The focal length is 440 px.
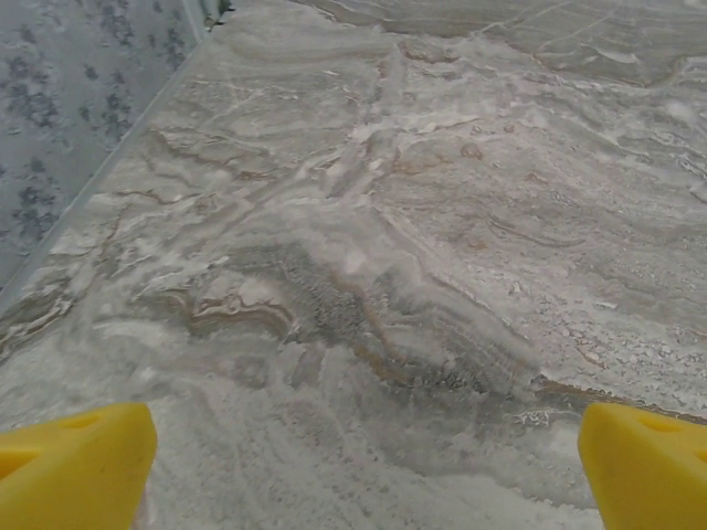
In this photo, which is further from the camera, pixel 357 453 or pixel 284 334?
pixel 284 334

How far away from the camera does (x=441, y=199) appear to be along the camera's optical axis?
0.252 m

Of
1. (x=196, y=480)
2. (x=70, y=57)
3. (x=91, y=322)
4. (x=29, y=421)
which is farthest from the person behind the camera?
(x=70, y=57)

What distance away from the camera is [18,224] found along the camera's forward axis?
1.000 ft

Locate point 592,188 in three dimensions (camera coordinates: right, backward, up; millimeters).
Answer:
(135, -248, 45)

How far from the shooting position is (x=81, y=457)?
0.236 feet

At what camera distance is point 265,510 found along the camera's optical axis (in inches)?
6.54

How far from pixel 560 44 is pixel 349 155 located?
201 millimetres

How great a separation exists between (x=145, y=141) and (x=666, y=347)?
33.7cm

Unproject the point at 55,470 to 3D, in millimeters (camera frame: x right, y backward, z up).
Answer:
(-47, -66, -32)

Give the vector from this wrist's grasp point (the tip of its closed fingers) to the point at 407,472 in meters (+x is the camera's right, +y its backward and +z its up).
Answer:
(0.018, -0.077, -0.046)

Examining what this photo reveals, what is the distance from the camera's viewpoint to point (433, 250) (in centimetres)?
23.2

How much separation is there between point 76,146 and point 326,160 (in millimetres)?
218

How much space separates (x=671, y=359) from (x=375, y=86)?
25.4 cm

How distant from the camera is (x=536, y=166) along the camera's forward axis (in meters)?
0.262

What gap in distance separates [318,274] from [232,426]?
0.084 metres

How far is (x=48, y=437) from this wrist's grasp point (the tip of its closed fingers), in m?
0.058

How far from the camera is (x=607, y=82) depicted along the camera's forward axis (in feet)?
0.998

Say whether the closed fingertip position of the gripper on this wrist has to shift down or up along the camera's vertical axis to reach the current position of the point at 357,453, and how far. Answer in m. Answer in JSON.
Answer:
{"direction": "down", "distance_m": 0.041}

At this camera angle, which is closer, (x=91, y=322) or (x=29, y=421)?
(x=29, y=421)

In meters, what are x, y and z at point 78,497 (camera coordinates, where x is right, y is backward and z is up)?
(-0.047, -0.071, -0.039)

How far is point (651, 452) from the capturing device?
0.235 feet

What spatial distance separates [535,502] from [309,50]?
35.4 cm

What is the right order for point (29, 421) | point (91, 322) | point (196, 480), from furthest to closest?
point (91, 322), point (29, 421), point (196, 480)

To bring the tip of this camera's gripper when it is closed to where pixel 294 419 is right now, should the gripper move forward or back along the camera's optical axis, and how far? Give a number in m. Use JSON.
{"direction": "forward", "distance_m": 0.093}

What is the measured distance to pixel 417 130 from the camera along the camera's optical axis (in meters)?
0.290

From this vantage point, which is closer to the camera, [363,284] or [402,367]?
[402,367]
